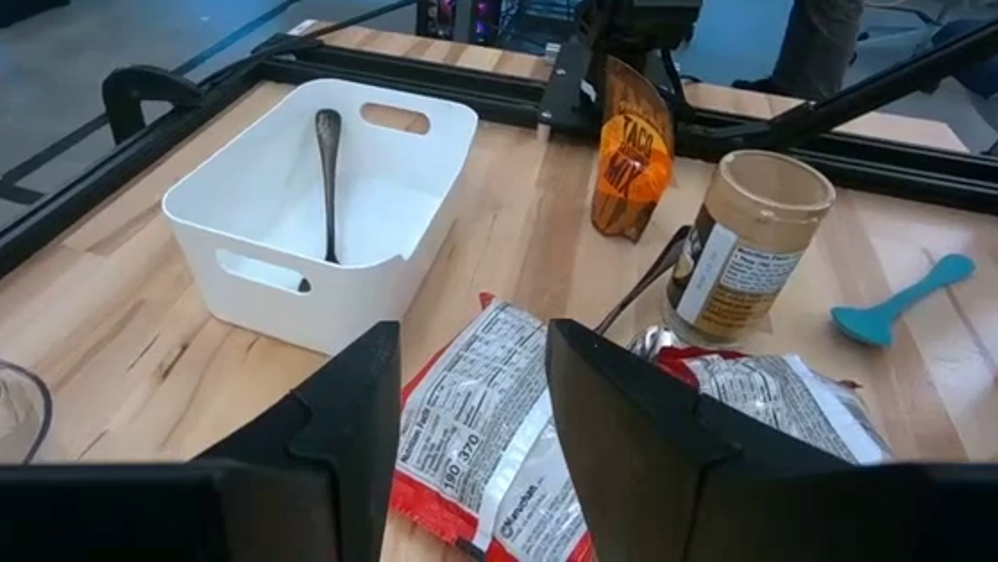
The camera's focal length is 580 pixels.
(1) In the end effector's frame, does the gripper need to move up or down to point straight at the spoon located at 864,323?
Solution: Down.
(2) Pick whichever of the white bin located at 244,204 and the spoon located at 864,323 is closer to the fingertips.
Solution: The white bin.
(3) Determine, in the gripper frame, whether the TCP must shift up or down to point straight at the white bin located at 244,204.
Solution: Down.
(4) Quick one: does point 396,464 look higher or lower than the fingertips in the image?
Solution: Lower.
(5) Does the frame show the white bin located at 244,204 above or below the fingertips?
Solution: Above.
